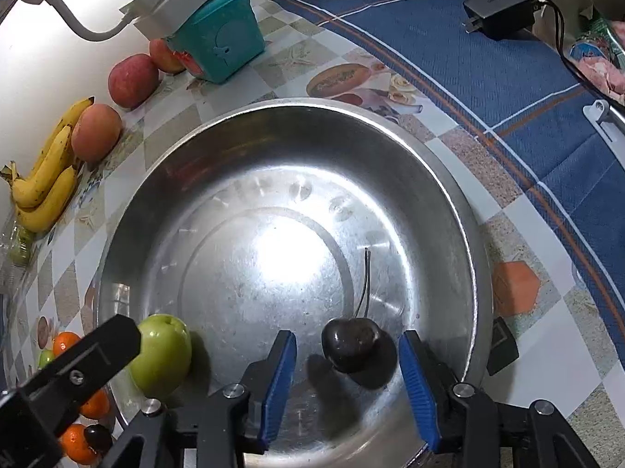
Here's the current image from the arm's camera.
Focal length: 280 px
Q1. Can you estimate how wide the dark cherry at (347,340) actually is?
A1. 24mm

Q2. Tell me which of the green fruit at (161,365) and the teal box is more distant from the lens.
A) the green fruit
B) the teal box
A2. B)

